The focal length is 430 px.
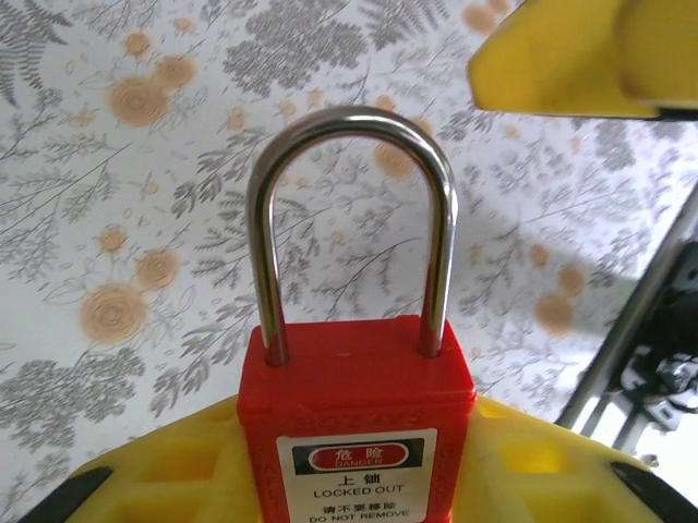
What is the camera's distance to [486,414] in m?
0.080

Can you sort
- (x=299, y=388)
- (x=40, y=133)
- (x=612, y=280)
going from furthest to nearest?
(x=612, y=280)
(x=40, y=133)
(x=299, y=388)

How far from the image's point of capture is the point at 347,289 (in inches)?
13.40

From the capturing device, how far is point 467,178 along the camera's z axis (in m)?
0.402

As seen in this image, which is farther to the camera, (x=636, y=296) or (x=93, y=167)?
(x=636, y=296)

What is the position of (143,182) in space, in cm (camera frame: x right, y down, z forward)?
(-16.1, -6.1, 32.4)

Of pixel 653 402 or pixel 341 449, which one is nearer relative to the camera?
pixel 341 449

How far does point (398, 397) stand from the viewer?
6.6 centimetres

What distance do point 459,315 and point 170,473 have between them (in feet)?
1.024

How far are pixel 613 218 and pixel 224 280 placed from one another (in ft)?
1.270

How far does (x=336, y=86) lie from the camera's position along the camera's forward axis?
394mm

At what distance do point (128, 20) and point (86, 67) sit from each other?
5.9 cm

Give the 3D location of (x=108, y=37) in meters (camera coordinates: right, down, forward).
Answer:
(-0.204, -0.188, 0.351)

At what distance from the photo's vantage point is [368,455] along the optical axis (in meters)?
0.071

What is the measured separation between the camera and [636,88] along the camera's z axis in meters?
0.063

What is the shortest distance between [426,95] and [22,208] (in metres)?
0.354

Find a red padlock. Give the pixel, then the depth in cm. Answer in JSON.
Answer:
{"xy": [357, 398], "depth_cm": 6.6}

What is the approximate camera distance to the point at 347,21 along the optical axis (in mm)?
420
